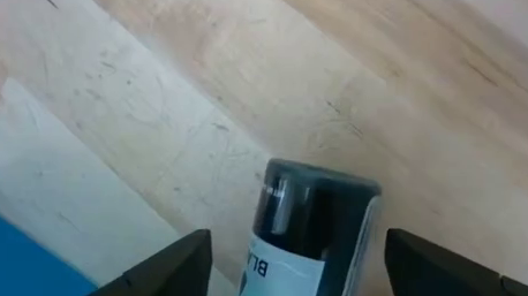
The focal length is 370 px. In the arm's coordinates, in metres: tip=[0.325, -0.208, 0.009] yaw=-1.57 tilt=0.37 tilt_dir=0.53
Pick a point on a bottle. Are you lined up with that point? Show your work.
Bottle: pixel (318, 202)
Where the gripper would land: (301, 242)
Error right in the picture ≈ 0.006 m
Error up in the picture ≈ 0.013 m
Picture right, in the arm's axes = (cos(yaw), sin(yaw)) = (cos(-1.57), sin(-1.57)) = (0.001, -1.000)
Picture up, in the arm's axes = (-sin(yaw), cos(yaw)) = (1.000, 0.001)
Move = error right * picture right + error up * picture up = 0.006 * (0.001, -1.000) + 0.013 * (1.000, 0.001) = (0.013, -0.006) m
Goal = tip + move = (0.325, -0.208) + (0.013, -0.006) = (0.338, -0.214) m
Length of the move = sqrt(0.013^2 + (-0.006)^2) = 0.014 m
Lined up (within 0.02 m)? 0.014 < 0.02, so yes
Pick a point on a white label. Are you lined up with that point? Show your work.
White label: pixel (280, 281)
Where the gripper would land: (301, 242)
Error right in the picture ≈ -0.004 m
Error up in the picture ≈ -0.009 m
Picture right, in the arm's axes = (cos(yaw), sin(yaw)) = (cos(-1.57), sin(-1.57)) = (0.001, -1.000)
Picture up, in the arm's axes = (-sin(yaw), cos(yaw)) = (1.000, 0.001)
Move = error right * picture right + error up * picture up = -0.004 * (0.001, -1.000) + (-0.009) * (1.000, 0.001) = (-0.009, 0.004) m
Goal = tip + move = (0.325, -0.208) + (-0.009, 0.004) = (0.316, -0.204) m
Length of the move = sqrt((-0.009)^2 + 0.004^2) = 0.010 m
Lined up (within 0.02 m)? 0.010 < 0.02, so yes
